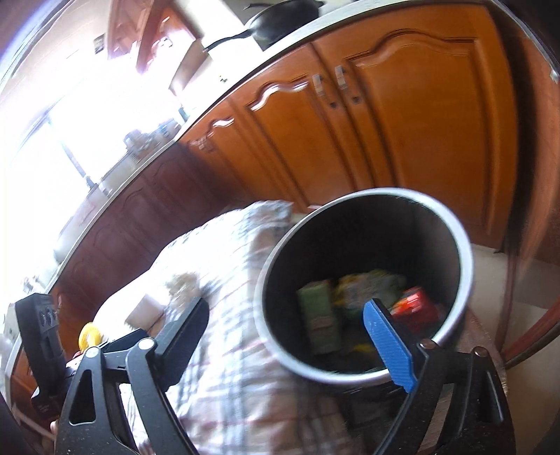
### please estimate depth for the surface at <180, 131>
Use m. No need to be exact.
1.18

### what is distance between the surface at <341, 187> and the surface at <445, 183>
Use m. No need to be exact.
0.39

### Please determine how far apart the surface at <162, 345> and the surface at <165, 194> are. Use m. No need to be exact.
1.64

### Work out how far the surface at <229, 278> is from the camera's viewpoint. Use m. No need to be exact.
0.27

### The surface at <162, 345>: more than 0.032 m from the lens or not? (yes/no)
yes

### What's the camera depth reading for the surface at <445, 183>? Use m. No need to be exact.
0.46

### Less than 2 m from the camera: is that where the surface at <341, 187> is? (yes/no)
yes

